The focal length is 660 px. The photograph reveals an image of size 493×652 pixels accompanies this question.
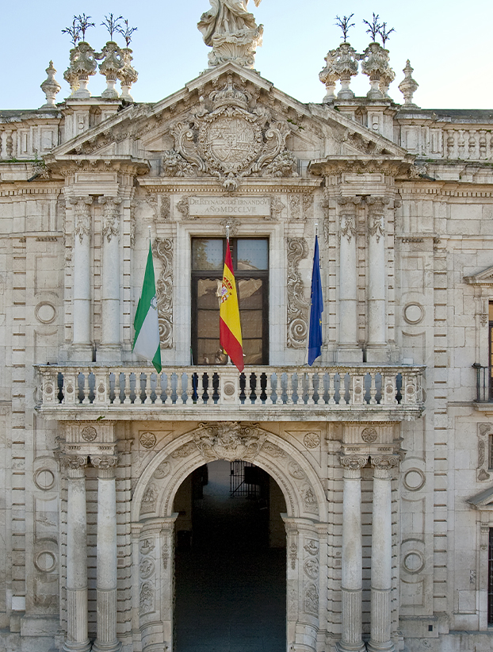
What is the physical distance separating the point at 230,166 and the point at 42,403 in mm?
7556

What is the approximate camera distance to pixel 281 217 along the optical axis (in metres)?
17.2

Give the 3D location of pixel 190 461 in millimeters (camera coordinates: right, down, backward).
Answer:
(-1455, 3515, -17002)

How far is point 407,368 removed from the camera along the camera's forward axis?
51.3ft

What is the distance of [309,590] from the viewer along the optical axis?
55.8ft

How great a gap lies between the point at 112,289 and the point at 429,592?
11.5 metres

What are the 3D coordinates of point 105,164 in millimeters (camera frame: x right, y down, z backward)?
(-3563, -4060, -16449)

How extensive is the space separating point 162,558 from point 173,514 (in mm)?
1159

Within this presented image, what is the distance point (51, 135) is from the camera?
17.6 meters

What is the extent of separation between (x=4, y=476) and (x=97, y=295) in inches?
219

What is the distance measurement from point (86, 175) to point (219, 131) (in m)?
3.60

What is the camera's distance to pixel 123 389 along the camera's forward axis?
15.7m

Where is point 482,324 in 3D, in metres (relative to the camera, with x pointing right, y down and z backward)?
(6.33, -0.03, -17.82)

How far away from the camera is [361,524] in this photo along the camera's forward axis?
16335 mm

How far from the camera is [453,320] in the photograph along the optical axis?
17780 millimetres

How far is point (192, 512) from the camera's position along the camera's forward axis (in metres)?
29.1

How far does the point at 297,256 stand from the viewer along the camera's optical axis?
675 inches

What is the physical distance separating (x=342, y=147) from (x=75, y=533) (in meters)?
11.8
